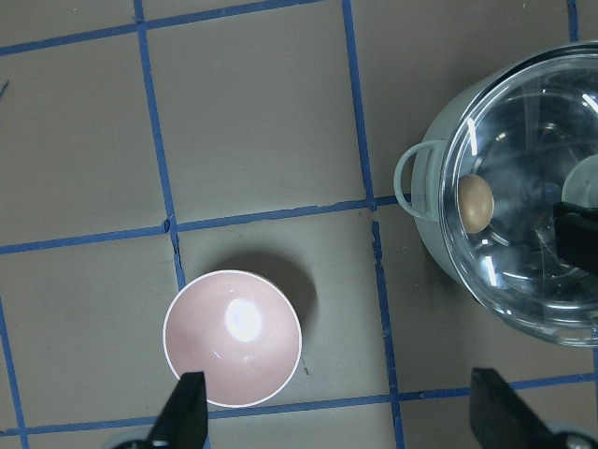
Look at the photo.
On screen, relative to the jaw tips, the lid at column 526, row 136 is higher.
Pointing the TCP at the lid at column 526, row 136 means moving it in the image up.
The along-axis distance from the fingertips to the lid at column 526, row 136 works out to 0.31 meters.
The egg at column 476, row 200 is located 0.32 meters from the end effector's fingertips.
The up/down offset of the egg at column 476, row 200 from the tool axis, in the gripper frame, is 0.05 meters up.
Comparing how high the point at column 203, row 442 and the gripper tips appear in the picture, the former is lower.
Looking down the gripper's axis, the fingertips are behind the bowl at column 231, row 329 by 0.35 meters.
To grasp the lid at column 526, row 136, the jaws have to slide right.
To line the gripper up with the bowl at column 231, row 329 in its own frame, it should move 0.10 meters to the left and 0.11 meters down.
